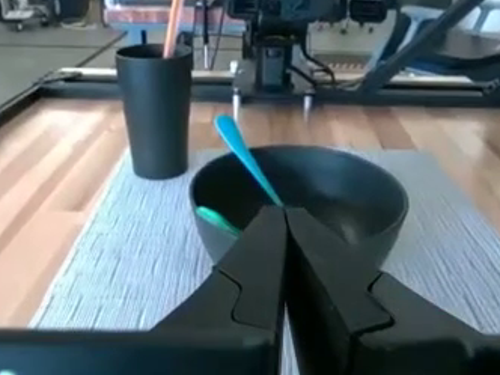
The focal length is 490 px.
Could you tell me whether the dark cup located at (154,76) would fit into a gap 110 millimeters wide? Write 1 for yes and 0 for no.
1
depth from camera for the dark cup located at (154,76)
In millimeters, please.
Close to 466 millimeters.
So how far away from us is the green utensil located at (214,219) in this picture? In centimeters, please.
Close to 29.9 centimeters.
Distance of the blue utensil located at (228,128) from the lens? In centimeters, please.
40.2 centimeters from the camera.
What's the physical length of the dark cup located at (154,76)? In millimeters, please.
About 143 millimeters.
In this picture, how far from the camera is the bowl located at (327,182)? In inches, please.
I'd estimate 15.9 inches.
